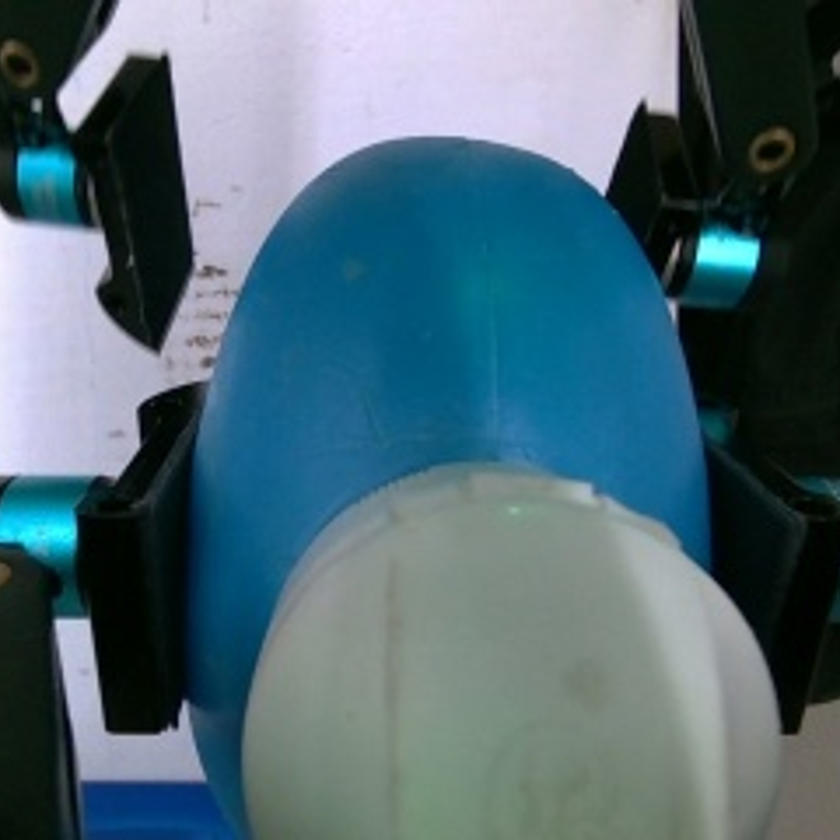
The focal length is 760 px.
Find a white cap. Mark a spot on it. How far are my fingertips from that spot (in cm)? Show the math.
Where the fingertips would meet: pixel (425, 470), depth ≈ 11.4 cm
White cap: pixel (512, 687), depth ≈ 5.2 cm
Forward = object depth − fingertip depth = 5.2 − 11.4 = -6.2 cm
Right of the fingertips ≈ 0.1 cm
Down from the fingertips ≈ 1.1 cm
Straight-line distance = √(forward² + right² + down²) = √((-6.2)² + 0.1² + 1.1²) = 6.3 cm
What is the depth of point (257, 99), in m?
0.380
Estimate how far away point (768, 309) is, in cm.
40.2
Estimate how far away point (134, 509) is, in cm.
7.8
